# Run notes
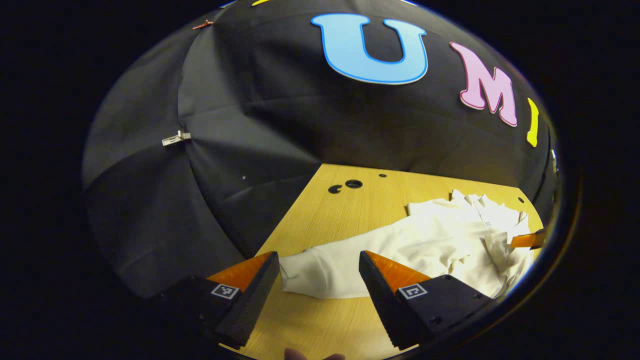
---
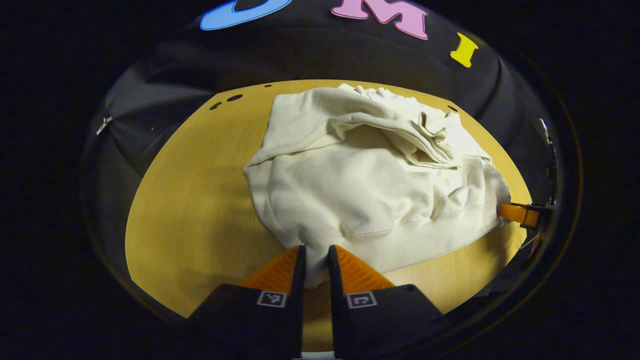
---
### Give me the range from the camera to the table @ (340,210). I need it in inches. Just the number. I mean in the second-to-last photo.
14.7

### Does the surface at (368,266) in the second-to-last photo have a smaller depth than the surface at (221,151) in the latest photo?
yes

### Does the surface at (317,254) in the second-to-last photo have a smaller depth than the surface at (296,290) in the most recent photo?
no

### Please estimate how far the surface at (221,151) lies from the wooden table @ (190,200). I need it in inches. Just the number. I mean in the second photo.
4.3

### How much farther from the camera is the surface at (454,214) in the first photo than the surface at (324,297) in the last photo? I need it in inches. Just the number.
7.7

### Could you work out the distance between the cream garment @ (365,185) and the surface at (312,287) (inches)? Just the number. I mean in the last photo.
4.8

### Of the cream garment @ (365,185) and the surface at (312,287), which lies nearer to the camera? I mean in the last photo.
surface at (312,287)

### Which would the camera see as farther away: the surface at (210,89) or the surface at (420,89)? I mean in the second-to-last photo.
surface at (210,89)

